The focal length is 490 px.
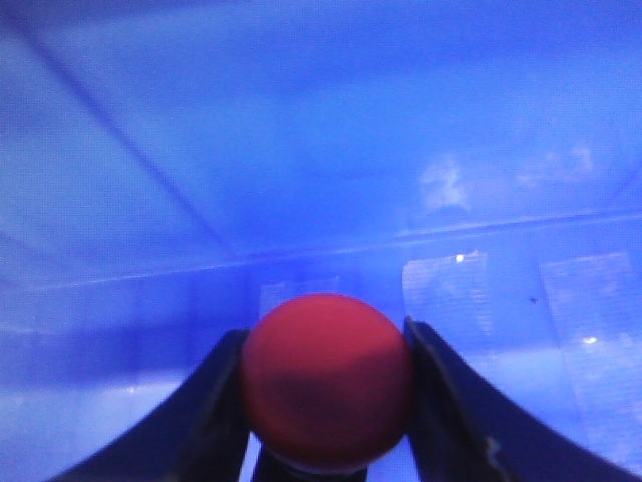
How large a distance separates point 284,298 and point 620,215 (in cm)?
12.4

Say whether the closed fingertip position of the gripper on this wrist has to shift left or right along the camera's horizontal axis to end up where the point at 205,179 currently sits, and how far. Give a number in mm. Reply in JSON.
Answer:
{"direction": "left", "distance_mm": 33}

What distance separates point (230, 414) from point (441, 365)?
0.04m

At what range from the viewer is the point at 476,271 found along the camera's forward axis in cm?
18.4

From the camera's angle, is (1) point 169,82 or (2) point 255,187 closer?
(1) point 169,82

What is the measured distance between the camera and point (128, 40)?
0.299ft

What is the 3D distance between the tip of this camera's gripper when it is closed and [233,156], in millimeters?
57

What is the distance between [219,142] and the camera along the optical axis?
4.72 inches

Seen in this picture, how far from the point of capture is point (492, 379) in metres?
0.17

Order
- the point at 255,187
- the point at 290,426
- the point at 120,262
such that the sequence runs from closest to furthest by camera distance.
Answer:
the point at 290,426 → the point at 255,187 → the point at 120,262

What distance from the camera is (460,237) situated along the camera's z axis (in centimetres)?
18.1

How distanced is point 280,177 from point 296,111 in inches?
1.08

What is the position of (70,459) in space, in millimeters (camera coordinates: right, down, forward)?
(-91, 82, 178)

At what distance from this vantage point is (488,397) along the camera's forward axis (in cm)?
8.2

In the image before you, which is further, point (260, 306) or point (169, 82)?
point (260, 306)

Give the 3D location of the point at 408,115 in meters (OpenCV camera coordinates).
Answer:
(0.020, -0.027, 0.116)

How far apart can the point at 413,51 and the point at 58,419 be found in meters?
0.18

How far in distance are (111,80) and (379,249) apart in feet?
0.37

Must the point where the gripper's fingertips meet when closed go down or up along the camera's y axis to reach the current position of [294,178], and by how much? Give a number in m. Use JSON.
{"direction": "up", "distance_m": 0.046}

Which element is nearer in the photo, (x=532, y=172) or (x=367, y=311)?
(x=367, y=311)

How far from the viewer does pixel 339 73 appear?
0.336 ft

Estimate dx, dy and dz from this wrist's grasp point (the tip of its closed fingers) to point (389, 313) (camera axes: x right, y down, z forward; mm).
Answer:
(23, -1, 65)

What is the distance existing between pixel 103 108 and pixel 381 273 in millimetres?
114

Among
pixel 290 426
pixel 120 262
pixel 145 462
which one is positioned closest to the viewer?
pixel 145 462

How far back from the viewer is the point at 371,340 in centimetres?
9.8

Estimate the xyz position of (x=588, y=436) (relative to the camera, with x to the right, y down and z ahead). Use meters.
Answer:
(0.084, 0.065, 0.158)

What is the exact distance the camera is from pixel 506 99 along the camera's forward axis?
0.11 m
